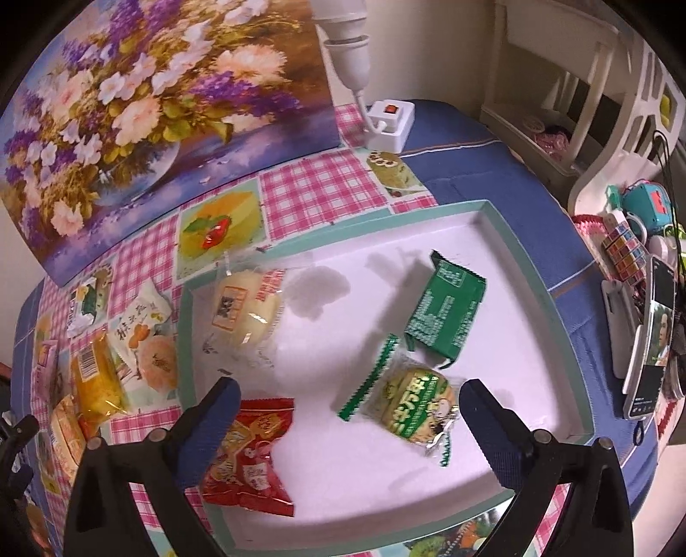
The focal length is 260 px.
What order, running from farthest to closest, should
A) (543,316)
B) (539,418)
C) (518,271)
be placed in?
(518,271) → (543,316) → (539,418)

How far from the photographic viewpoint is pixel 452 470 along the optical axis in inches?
5.89

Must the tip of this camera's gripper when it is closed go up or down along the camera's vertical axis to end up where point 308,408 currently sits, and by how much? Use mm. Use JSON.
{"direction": "down", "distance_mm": 42}

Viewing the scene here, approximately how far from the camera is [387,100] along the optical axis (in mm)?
312

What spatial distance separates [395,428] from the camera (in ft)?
0.484

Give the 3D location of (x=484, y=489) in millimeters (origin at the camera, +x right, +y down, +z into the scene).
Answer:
(102, 140, 139)

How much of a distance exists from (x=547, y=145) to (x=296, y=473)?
0.651 metres

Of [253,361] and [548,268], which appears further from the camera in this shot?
[548,268]

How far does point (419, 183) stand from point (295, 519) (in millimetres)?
340

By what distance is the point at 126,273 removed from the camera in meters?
0.261

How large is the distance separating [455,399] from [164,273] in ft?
1.028

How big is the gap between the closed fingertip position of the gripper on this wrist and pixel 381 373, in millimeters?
51

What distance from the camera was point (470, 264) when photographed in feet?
0.710

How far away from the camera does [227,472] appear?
12.6 centimetres

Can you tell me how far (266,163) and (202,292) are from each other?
0.632 ft

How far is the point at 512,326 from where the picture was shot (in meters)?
0.188

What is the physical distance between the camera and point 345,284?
8.63 inches

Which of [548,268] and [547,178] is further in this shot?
[547,178]

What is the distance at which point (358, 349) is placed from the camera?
0.195 metres

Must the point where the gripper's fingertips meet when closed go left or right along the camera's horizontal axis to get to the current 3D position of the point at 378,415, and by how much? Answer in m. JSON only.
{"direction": "right", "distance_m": 0.021}

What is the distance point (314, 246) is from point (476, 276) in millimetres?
133

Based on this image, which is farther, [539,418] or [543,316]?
[543,316]

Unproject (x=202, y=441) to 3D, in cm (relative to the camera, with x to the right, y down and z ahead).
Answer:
(-4.9, 4.7, 7.0)

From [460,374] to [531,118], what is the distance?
0.578 m

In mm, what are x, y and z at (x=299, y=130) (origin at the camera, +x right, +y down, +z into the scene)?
(-61, -215, 277)

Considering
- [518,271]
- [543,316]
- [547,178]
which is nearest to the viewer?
[543,316]

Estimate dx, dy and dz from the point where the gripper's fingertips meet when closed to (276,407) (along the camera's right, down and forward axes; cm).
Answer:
(-4.8, 3.4, 3.1)
